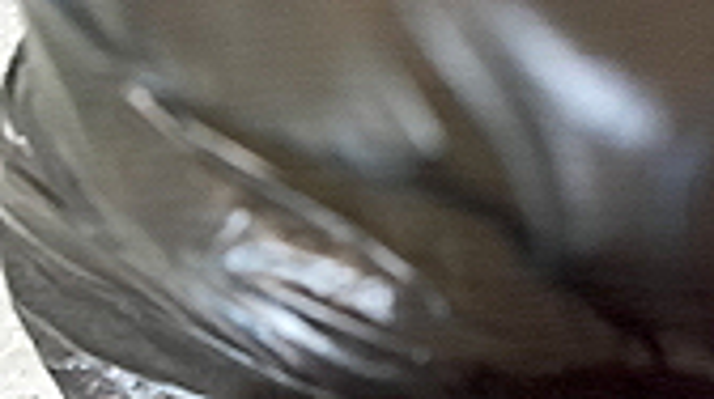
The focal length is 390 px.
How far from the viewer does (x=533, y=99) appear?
0.087 meters

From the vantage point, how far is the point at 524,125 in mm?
87

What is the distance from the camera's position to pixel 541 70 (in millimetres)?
84

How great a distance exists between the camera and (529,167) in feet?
0.290
